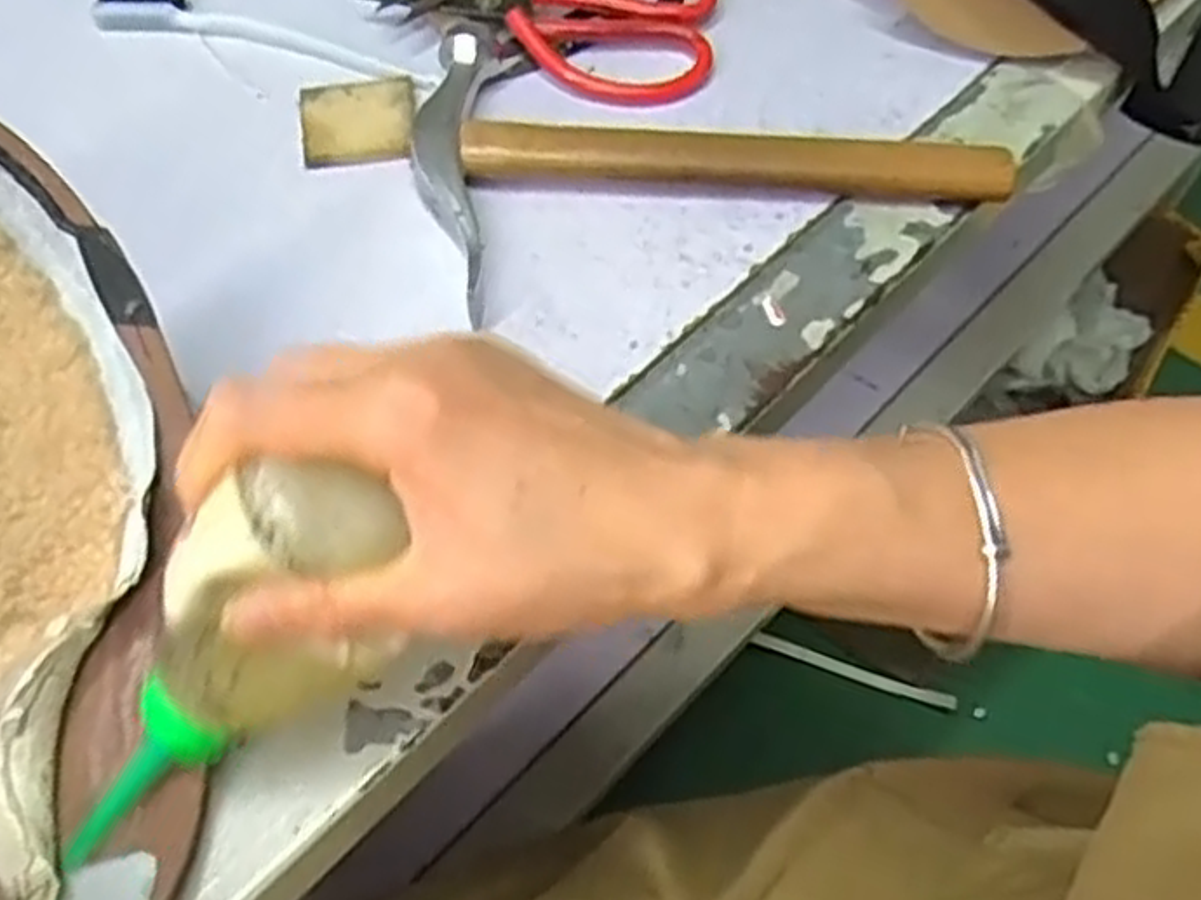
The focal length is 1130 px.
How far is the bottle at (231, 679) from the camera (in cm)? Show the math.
Edges: (229, 475), (82, 868)
Actual size ~ 10.9 cm
Size in pixels = sqrt((229 - 82)**2 + (868 - 475)**2) = 420 px
Depth = focal length * actual size / size in pixels = 1130 * 10.9 / 420 = 29.3 cm
